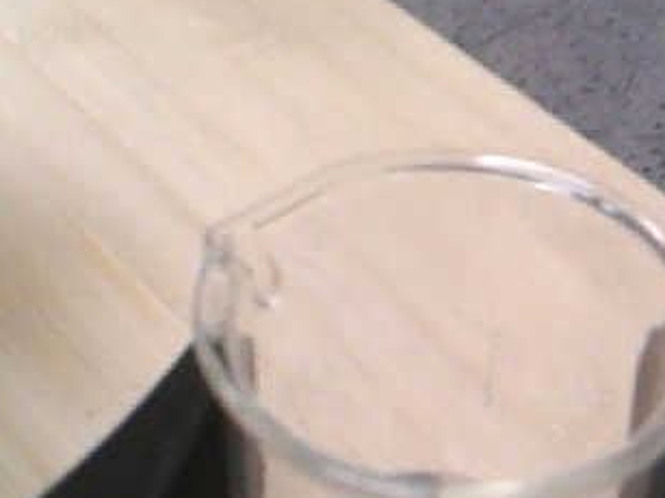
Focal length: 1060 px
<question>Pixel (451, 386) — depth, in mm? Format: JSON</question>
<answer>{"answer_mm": 119}</answer>
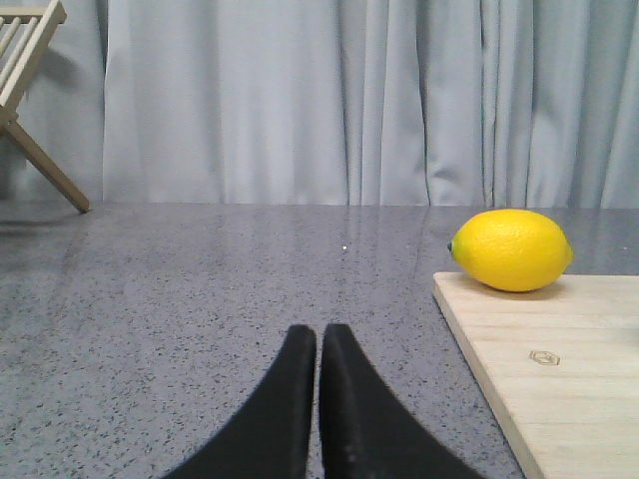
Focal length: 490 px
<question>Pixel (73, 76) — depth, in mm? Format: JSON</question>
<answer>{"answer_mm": 700}</answer>
